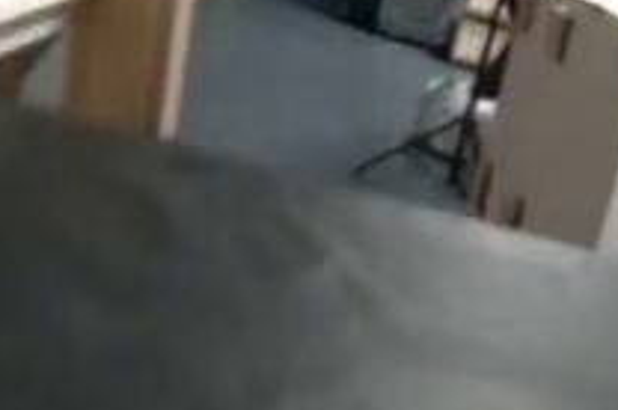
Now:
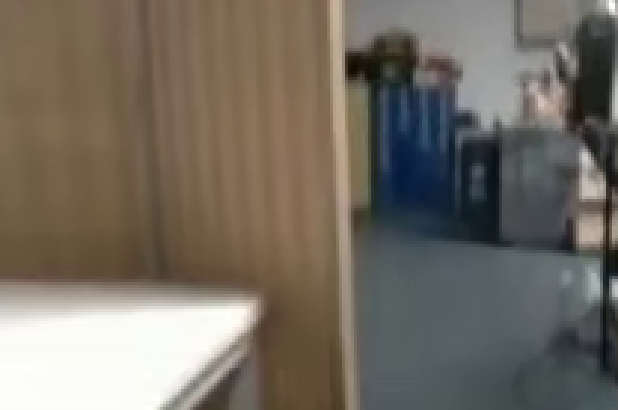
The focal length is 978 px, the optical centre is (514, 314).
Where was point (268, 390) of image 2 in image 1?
[74, 88]
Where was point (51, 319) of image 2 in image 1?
out of view
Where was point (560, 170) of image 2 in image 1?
out of view
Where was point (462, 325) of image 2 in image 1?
[313, 103]
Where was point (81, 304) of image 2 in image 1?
out of view
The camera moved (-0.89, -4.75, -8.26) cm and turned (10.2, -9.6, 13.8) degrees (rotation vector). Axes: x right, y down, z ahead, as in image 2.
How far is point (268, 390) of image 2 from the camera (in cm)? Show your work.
Same point in image 1: (74, 88)
Lens distortion: small
With the camera's turn undone = (74, 88) rotated by (-10.2, 9.6, -13.8) degrees = (246, 356)
Shift in y = 356 − 390 = -34 px
Pixels from centre = 356 − 314 = 42 px
Depth = (focal length × move down − pixels from centre × move ahead) / shift = (978 × (-4.75) − 42 × (-8.26)) / (-34) = (-4645.5 − (-346.92)) / (-34) = -4298.58 / (-34) = 126.4 cm
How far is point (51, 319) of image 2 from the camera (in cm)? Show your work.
Same point in image 1: out of view, so can't triangulate
Estimated depth ≈ 106.2 cm
